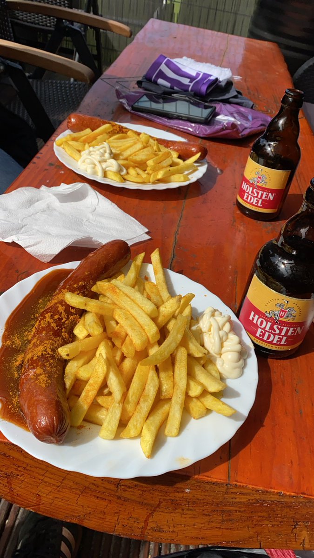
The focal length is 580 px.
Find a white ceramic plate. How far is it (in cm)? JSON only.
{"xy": [128, 183], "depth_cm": 83.9}
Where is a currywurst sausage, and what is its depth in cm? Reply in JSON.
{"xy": [56, 335], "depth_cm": 57.6}
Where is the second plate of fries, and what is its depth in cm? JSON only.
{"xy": [136, 161], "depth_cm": 85.4}
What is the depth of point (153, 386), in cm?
55.3
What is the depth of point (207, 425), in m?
0.554
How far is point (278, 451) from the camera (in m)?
0.576
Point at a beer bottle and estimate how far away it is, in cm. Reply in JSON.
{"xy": [272, 162], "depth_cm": 76.1}
